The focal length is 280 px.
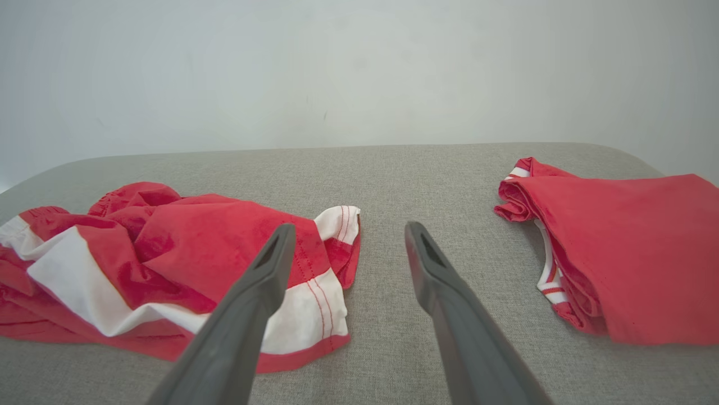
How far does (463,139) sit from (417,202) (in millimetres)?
374

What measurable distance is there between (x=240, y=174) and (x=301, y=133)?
284 mm

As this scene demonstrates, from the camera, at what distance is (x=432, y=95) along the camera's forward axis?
53.5cm

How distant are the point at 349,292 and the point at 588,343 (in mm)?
156

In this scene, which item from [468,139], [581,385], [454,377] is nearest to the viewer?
[454,377]

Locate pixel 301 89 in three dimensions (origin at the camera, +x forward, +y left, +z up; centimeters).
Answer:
(55.7, 11.9, 27.3)

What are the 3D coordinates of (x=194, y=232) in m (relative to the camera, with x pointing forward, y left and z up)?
(0.162, 0.099, -0.006)

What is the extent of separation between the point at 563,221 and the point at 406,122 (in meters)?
0.434

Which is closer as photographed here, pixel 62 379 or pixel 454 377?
pixel 454 377

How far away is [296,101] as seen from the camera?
573 mm

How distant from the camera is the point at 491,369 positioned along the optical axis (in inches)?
2.24

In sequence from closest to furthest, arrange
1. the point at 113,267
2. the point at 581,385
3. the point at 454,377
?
1. the point at 454,377
2. the point at 581,385
3. the point at 113,267

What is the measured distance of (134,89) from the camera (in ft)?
1.953

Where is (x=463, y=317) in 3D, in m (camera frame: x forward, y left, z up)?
(0.069, -0.026, -0.024)

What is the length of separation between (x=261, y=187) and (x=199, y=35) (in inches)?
16.60

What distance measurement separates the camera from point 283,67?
0.535m

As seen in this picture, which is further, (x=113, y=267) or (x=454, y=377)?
(x=113, y=267)

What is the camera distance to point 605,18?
1.400 ft

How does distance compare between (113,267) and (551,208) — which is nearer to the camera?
(113,267)

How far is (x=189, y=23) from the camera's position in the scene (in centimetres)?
50.8

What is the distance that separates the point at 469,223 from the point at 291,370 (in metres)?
0.188

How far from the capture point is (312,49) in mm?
512

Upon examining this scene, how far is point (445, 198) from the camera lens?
0.923ft
